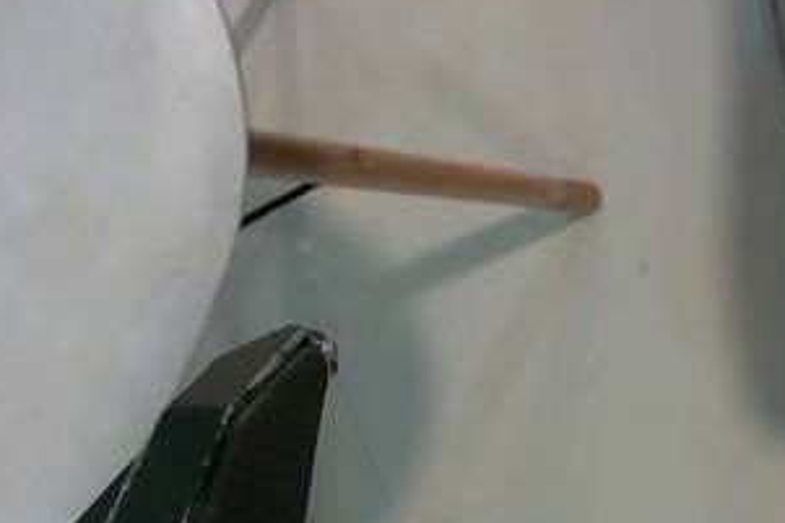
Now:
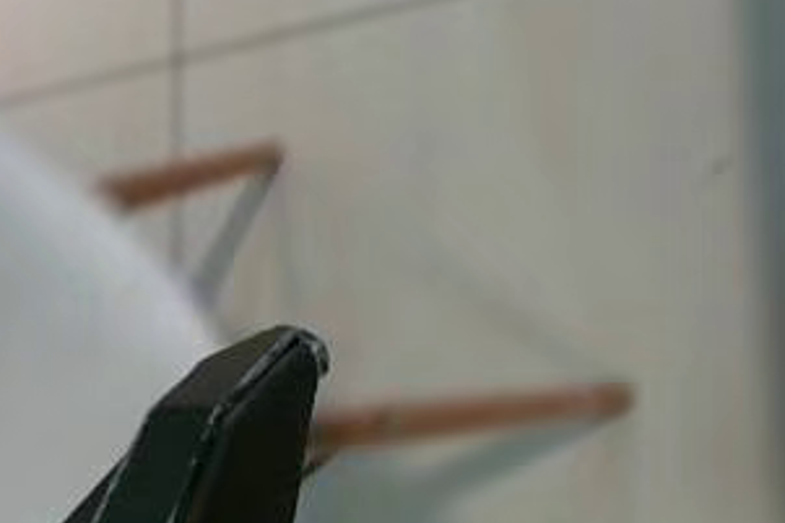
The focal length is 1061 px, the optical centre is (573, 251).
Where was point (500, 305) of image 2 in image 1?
[485, 112]
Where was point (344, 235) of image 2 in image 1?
[343, 42]
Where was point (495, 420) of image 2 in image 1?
[465, 196]
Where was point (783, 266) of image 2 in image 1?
[756, 83]
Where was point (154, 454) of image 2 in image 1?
on the gripper
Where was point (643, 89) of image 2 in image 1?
out of view
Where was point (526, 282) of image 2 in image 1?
[511, 91]
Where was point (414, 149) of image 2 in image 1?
out of view
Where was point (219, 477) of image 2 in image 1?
on the gripper
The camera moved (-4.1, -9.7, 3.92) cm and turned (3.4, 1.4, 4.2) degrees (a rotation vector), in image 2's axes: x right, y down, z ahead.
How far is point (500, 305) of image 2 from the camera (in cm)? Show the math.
Same point in image 1: (485, 112)
Lens distortion: small
With the camera's turn undone = (485, 112) rotated by (-3.4, -1.4, -4.2) degrees = (452, 183)
Shift in y = 183 − 305 = -122 px
Pixels from centre = 183 − 251 = -68 px
Depth = (focal length × move down − pixels from centre × move ahead) ÷ shift = (1061 × (-9.7) − (-68) × 3.92) ÷ (-122) = (-10291.7 − (-266.56)) ÷ (-122) = -10025.14 ÷ (-122) = 82.2 cm
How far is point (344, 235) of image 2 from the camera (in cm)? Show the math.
Same point in image 1: (343, 42)
Lens distortion: small
With the camera's turn undone = (343, 42) rotated by (-3.4, -1.4, -4.2) degrees = (306, 124)
Shift in y = 124 − 235 = -111 px
Pixels from centre = 124 − 251 = -127 px
Depth = (focal length × move down − pixels from centre × move ahead) ÷ shift = (1061 × (-9.7) − (-127) × 3.92) ÷ (-111) = (-10291.7 − (-497.84)) ÷ (-111) = -9793.86 ÷ (-111) = 88.2 cm
